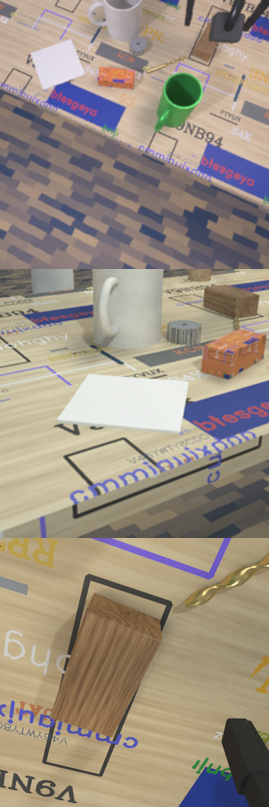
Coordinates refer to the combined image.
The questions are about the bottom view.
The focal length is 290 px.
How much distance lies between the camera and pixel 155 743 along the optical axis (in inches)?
9.06

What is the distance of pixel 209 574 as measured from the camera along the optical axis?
16.1 centimetres

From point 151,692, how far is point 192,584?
7.6 cm

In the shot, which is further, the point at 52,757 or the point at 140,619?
the point at 52,757

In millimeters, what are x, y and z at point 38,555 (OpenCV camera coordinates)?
(-51, -63, 157)

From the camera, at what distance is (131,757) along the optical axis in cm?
23.8

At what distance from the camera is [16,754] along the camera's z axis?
0.789ft

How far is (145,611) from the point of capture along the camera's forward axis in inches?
6.79

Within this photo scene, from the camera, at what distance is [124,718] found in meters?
0.217

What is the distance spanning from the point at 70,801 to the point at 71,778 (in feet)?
0.111

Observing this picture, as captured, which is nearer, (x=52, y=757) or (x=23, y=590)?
(x=23, y=590)

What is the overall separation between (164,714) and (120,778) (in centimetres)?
8.0

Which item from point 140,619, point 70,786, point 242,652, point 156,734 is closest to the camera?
point 140,619

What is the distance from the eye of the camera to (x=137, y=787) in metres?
0.259

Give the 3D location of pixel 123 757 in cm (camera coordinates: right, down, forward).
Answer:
(-0.9, 6.9, 23.9)

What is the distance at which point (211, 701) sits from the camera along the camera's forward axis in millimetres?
206

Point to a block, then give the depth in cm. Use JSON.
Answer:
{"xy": [106, 665], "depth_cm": 15.8}

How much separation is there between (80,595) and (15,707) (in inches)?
3.94
